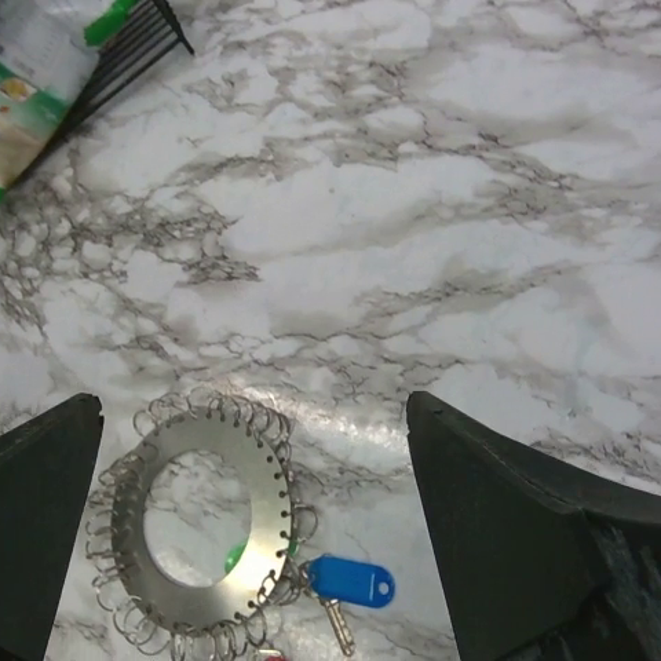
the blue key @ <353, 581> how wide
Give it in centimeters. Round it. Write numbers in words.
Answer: two centimetres
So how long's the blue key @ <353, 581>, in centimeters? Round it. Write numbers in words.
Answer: five centimetres
